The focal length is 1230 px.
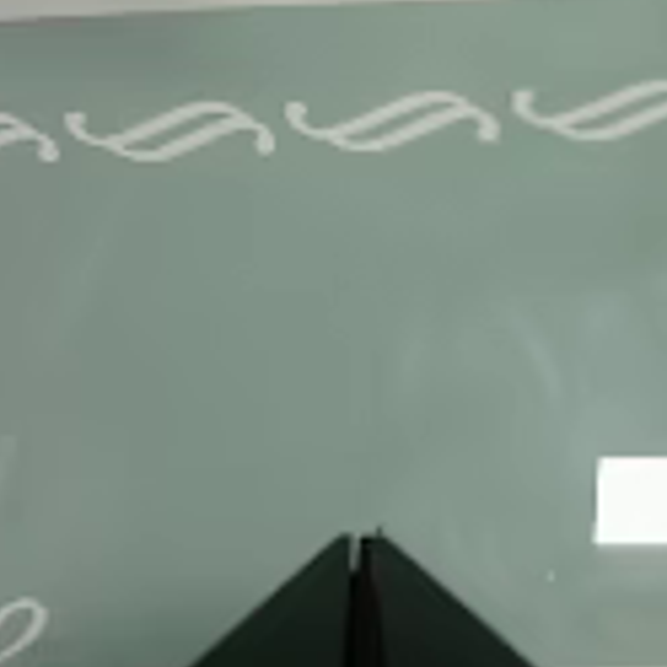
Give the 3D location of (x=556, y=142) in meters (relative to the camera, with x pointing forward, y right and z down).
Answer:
(0.218, 0.040, -0.034)

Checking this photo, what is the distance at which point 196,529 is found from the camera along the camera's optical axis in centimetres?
26.0

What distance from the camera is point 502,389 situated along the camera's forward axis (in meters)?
0.242

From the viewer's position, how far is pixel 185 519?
0.852ft

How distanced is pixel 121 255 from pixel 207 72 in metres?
0.040

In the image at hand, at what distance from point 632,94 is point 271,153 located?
0.064 meters

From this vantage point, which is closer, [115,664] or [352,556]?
[352,556]

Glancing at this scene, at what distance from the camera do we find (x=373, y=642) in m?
0.169

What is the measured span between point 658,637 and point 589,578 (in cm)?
2.1

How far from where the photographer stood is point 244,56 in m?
0.213

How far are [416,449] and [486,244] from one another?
4.7 cm

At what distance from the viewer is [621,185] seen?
22.1 centimetres

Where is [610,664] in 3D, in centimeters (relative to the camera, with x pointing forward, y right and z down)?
(26.9, 6.0, 7.2)

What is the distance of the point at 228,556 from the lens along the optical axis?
263 millimetres

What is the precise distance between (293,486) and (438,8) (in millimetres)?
102

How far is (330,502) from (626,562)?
6.3cm

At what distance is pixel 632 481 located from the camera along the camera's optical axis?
0.250 metres

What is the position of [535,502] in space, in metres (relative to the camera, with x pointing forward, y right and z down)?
(0.253, 0.042, 0.035)

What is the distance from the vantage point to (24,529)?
0.864 ft
